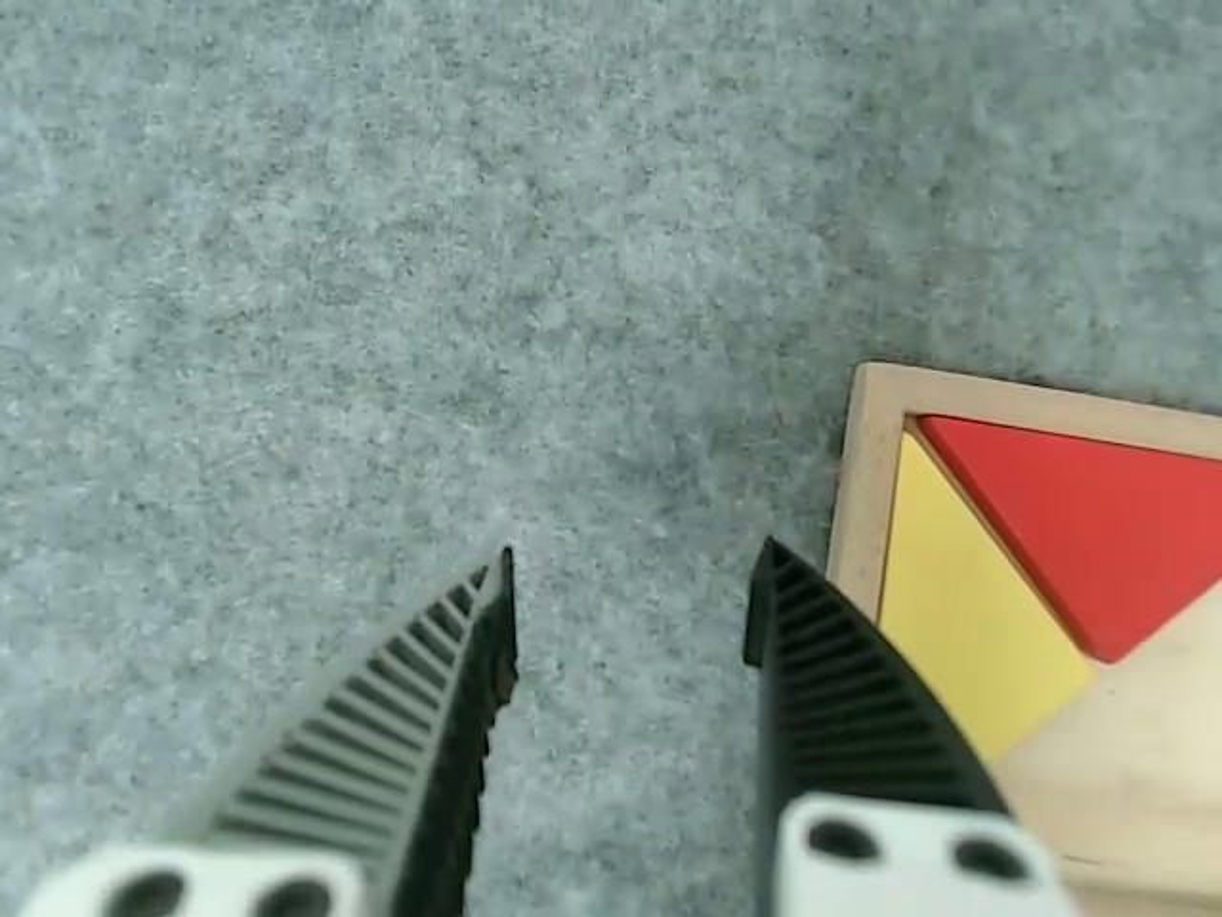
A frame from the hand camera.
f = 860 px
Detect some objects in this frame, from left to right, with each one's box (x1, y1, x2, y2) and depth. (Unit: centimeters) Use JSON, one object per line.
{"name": "wooden puzzle tray", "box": [829, 363, 1222, 917], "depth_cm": 19.1}
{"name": "yellow triangle block", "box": [880, 434, 1092, 760], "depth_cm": 19.0}
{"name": "red triangle block", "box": [918, 416, 1222, 663], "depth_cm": 19.2}

